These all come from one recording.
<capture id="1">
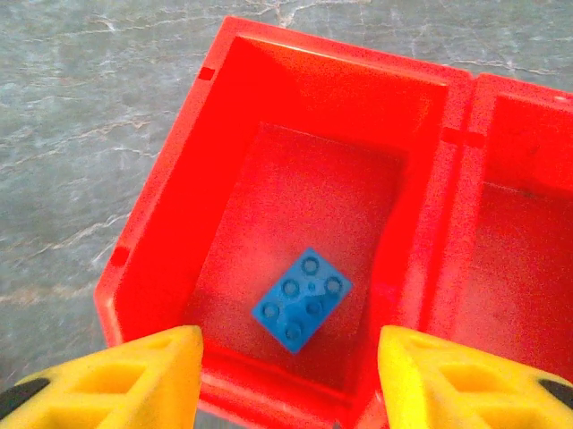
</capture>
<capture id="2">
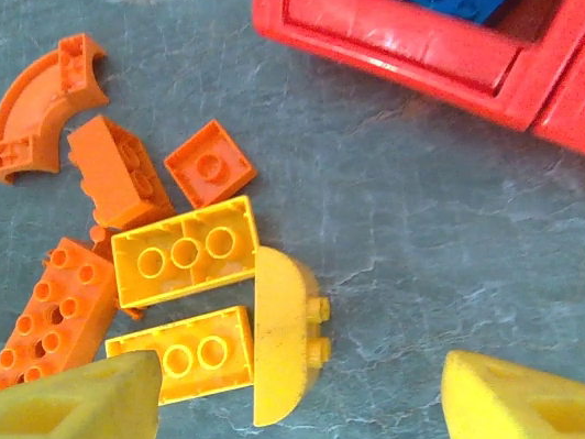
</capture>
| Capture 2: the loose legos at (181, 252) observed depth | 18.2 cm. |
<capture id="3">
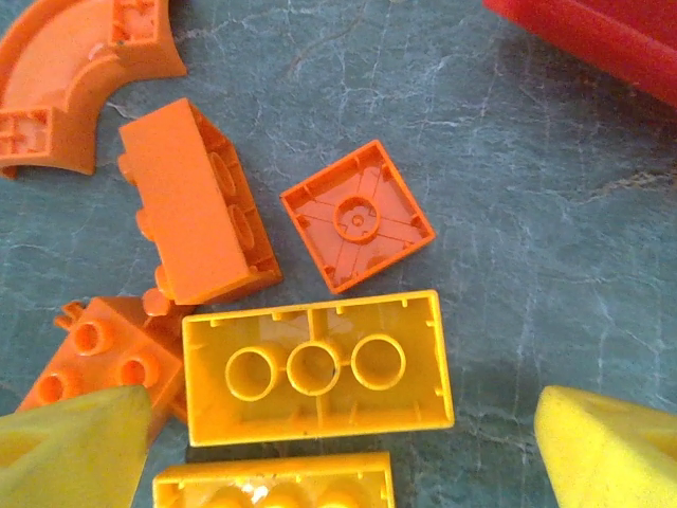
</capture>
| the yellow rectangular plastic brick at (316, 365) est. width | 3.2 cm. |
